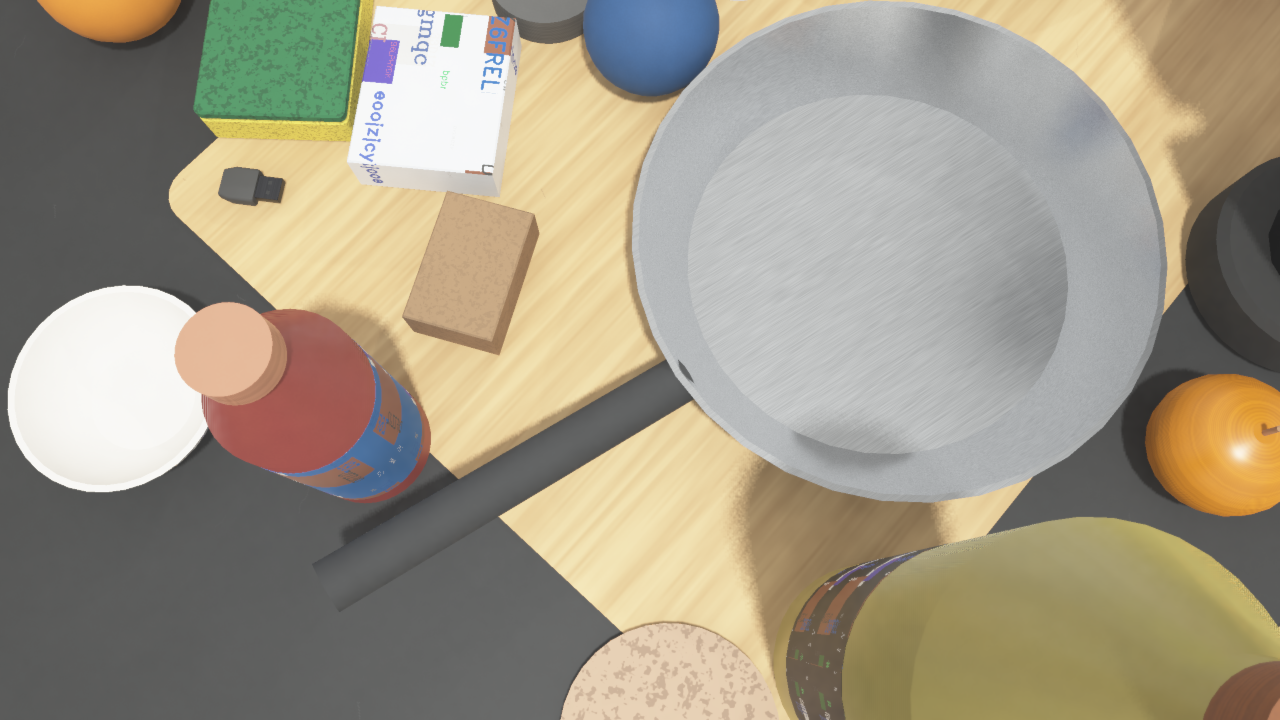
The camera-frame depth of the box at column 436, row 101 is 482mm.
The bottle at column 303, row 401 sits 330mm from the camera.
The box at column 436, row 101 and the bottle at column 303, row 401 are 207mm apart.
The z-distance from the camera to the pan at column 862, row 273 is 484mm.
